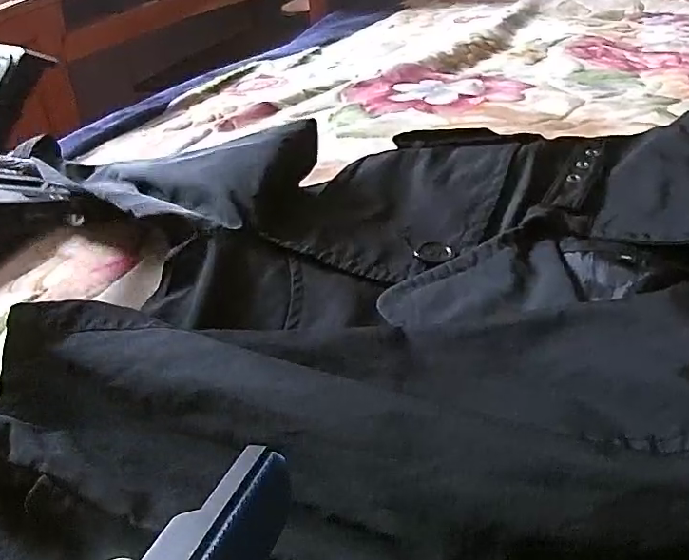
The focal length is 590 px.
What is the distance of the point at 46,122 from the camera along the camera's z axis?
1118mm

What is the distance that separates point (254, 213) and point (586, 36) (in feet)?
2.465

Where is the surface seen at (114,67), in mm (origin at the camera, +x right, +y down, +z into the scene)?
(-596, -510, 1311)

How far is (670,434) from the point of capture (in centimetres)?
16.7

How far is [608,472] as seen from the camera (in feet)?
0.479

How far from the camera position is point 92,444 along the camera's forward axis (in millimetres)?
196

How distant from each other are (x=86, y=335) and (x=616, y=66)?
0.698 metres

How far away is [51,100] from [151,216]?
0.978 meters

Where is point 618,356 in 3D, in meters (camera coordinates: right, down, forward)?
(0.103, 0.029, 0.204)

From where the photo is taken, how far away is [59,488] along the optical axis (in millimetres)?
186

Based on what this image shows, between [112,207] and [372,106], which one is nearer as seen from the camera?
[112,207]

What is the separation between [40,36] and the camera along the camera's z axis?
1.046 m

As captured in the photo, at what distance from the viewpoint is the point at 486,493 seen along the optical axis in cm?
15.3

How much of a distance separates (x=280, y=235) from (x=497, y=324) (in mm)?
143

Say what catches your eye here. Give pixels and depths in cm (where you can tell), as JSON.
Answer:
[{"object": "large black button-front coat", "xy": [505, 315]}, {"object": "wooden desk", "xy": [143, 10], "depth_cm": 128.1}]

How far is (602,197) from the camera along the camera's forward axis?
330 millimetres

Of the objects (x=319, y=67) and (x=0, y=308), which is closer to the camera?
(x=0, y=308)

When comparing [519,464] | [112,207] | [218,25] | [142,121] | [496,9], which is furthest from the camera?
[218,25]
